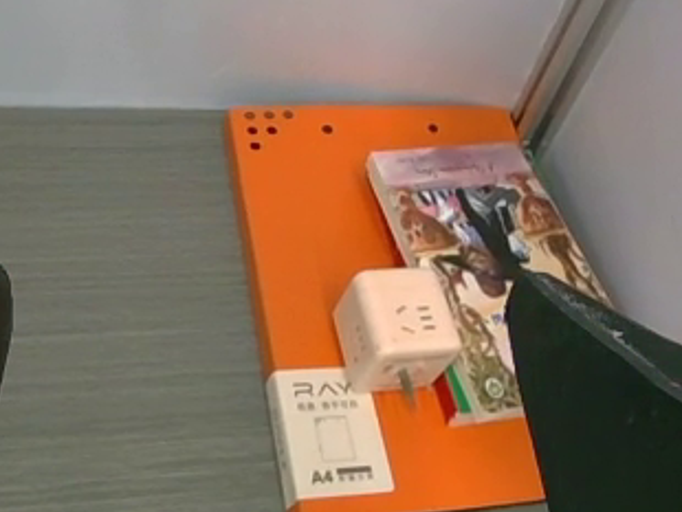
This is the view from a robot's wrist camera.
[request] Need depth of the spot at pixel (421, 104) from the camera.
[reply] 70.0 cm
[request] From the camera's viewpoint, is the spot at pixel (291, 425) closer in than the spot at pixel (533, 174)? (yes/no)
[reply] yes
[request] how far is the spot at pixel (533, 174) from the spot at pixel (680, 409) in real life
[reply] 57.6 cm
[request] Is the spot at pixel (680, 409) farther from the camera than the spot at pixel (557, 423), or is it the other way around?
[reply] the spot at pixel (557, 423)
[request] How far off is the spot at pixel (476, 190) from whoever took this picture?
[reply] 62.4 cm
